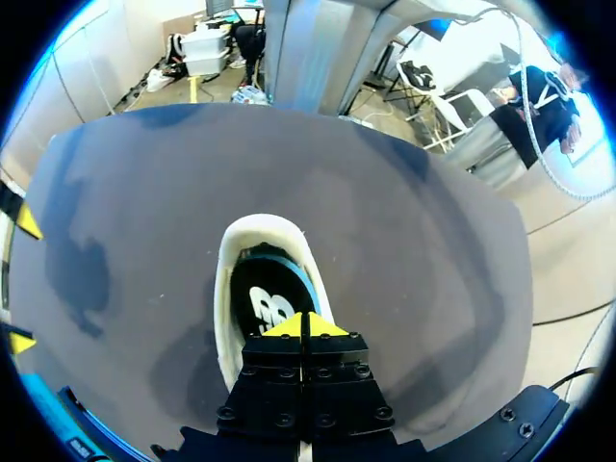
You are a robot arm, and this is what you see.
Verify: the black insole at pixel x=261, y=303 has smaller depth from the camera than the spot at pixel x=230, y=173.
yes
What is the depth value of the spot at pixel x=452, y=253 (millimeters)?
about 267 mm
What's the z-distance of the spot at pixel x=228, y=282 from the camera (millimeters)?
about 115 mm
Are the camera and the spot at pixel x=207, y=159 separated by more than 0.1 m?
yes
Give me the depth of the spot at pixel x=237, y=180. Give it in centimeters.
about 23 cm
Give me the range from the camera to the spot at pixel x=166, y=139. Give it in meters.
about 0.24 m
